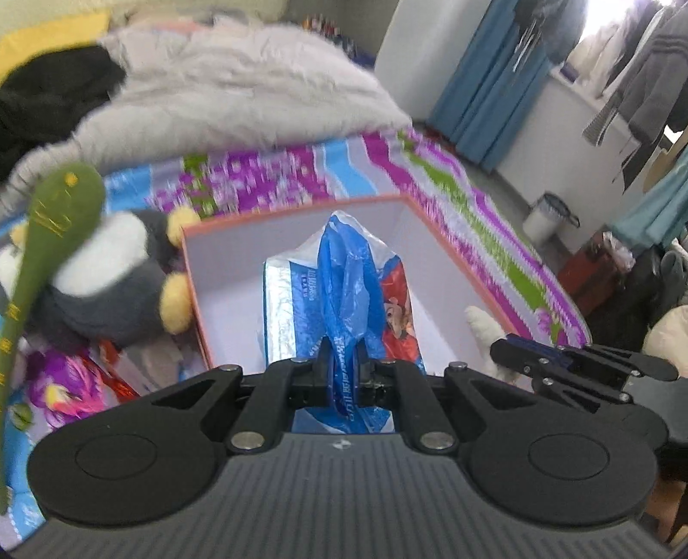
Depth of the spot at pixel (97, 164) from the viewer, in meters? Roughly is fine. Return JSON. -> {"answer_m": 0.38}
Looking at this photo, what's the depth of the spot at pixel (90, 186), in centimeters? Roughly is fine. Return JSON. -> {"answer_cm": 26}
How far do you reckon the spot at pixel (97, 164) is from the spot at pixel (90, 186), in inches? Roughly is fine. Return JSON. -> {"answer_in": 8}
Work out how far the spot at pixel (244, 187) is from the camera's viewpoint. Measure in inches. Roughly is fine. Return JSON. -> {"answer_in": 20}
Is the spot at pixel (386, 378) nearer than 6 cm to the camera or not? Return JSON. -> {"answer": false}
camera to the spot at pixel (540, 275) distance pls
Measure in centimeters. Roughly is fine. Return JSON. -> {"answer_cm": 62}
